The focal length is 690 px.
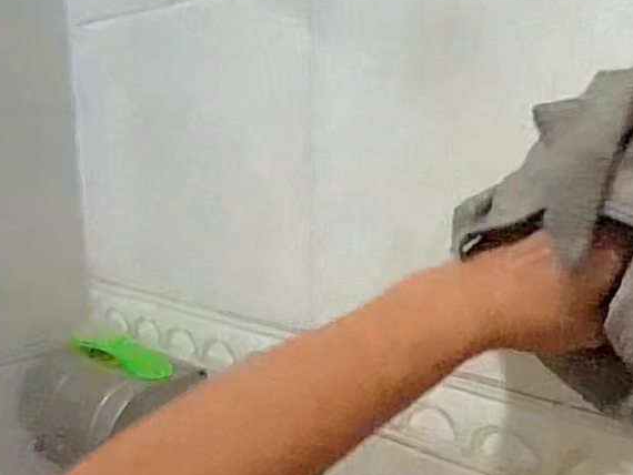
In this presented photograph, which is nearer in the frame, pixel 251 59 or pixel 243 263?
pixel 251 59

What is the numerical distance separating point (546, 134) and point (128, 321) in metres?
0.607

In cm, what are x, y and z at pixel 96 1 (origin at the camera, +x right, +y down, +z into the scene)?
(-26.2, -27.9, 86.4)

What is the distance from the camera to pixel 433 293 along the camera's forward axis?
1.136 ft

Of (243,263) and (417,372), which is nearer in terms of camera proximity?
(417,372)

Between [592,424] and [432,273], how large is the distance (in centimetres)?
17.5

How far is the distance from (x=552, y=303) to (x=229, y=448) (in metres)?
0.180

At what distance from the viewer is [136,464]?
286 mm

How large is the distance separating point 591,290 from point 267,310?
0.392 metres

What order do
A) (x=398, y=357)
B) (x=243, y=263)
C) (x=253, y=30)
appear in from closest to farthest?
1. (x=398, y=357)
2. (x=253, y=30)
3. (x=243, y=263)

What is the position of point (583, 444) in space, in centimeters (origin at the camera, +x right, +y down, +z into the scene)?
(17.7, 13.7, 43.6)

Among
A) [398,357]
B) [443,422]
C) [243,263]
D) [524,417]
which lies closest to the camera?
[398,357]

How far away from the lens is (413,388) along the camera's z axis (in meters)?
0.333

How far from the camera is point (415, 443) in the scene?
0.540 meters

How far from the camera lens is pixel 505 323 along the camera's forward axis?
1.137ft

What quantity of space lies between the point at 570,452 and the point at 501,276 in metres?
0.169

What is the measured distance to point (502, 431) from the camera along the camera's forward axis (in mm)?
479

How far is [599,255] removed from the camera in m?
0.353

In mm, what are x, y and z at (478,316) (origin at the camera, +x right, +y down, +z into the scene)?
(82, 41, 341)

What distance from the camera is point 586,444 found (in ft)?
1.426

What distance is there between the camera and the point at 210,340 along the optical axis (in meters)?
0.747

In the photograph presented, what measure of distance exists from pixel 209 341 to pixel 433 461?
310 mm
